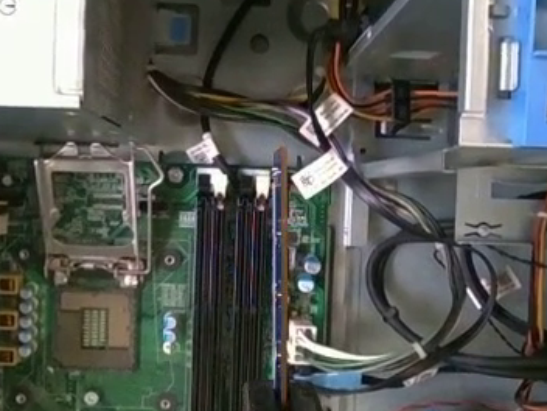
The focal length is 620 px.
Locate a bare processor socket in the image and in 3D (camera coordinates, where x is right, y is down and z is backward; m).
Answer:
(95, 337), at (-0.092, 0.067, -0.310)

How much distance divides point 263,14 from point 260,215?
4.15 inches

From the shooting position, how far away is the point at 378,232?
333 millimetres

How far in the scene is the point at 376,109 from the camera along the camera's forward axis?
299 mm

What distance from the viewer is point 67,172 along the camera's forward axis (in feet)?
1.00

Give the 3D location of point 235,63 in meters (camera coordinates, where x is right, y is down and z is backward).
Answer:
(-0.020, -0.074, -0.321)

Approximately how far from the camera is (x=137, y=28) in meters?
0.26

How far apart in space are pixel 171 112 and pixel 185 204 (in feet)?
0.16

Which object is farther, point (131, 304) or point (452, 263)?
point (131, 304)

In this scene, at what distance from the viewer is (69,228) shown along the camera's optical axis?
0.31 meters

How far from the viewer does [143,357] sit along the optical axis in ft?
1.02

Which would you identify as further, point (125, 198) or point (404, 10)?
point (125, 198)

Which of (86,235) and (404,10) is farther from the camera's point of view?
(86,235)

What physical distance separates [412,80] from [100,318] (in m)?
0.20

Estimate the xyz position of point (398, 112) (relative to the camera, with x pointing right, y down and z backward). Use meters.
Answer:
(0.059, -0.044, -0.297)

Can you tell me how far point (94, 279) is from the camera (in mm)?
309

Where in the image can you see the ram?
(282,281)

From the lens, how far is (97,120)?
0.670ft

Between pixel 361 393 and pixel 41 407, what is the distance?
0.17 m
